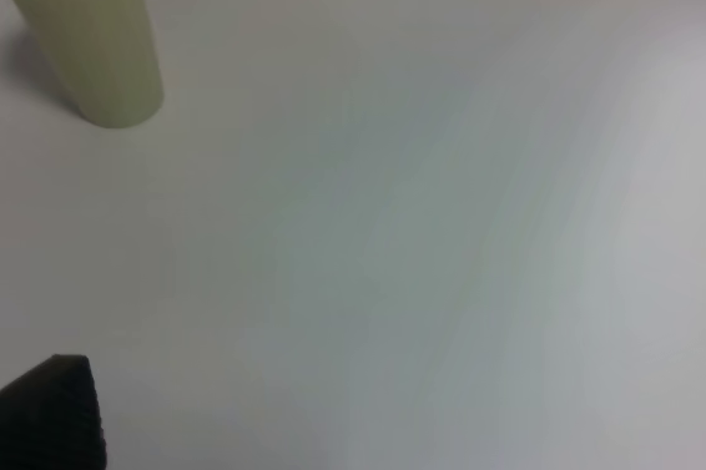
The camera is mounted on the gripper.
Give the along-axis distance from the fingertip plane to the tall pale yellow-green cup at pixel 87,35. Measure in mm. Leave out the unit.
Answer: 312
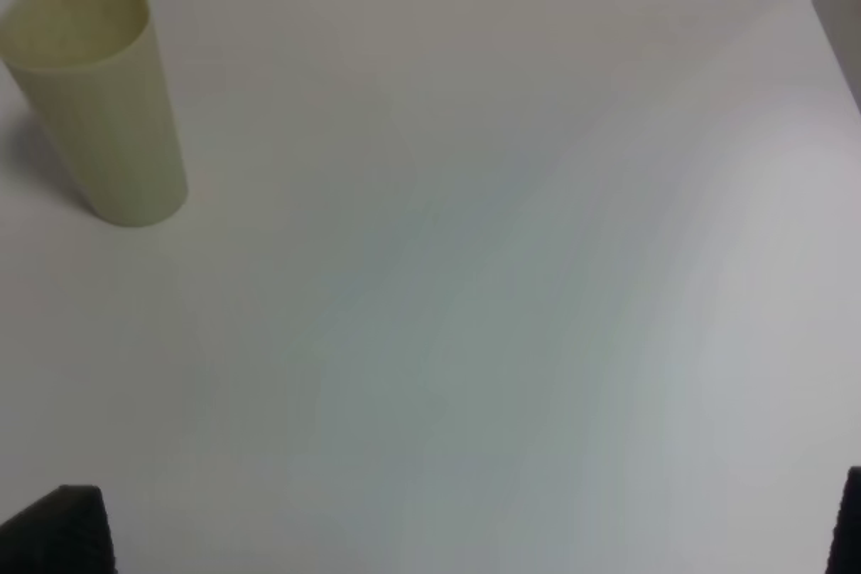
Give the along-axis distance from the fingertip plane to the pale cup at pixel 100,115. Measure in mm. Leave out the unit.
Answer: 310
